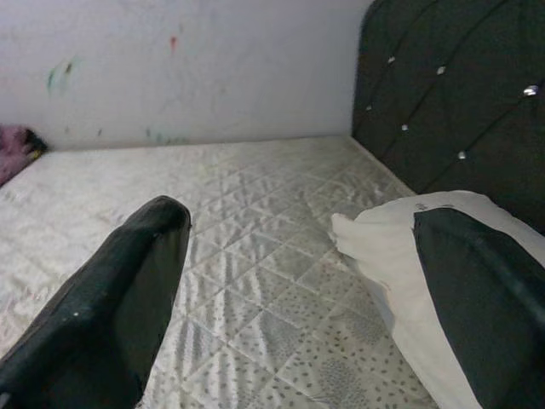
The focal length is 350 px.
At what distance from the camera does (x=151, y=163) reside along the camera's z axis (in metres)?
1.281

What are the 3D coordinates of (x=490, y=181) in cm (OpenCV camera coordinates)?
(47.7, -4.0, 75.2)

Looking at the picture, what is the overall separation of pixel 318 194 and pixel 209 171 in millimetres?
401

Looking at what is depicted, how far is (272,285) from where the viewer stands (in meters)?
0.711

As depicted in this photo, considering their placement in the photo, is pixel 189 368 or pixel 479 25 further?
pixel 479 25

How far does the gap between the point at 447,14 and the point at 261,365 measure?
2.958 ft

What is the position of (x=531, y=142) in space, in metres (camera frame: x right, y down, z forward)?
(0.489, -0.109, 0.651)

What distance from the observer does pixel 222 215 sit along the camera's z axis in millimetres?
948

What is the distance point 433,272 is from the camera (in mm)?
95

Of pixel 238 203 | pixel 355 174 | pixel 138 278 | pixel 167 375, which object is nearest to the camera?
pixel 138 278

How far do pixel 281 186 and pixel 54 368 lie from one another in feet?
3.470

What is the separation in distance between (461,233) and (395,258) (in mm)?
558

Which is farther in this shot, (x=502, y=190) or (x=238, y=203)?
(x=238, y=203)

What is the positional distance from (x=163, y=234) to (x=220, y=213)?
88.6 cm

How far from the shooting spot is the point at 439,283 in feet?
0.301

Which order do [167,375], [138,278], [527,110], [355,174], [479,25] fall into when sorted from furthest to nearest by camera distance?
[355,174], [479,25], [527,110], [167,375], [138,278]

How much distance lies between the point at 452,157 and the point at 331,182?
0.368 meters

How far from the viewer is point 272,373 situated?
53.8cm

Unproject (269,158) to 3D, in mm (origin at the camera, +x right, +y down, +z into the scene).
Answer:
(-12, -160, 1311)

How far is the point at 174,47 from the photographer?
1.294 metres

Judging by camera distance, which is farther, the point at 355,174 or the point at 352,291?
the point at 355,174

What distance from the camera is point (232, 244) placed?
831 mm

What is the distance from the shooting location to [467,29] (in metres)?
0.787
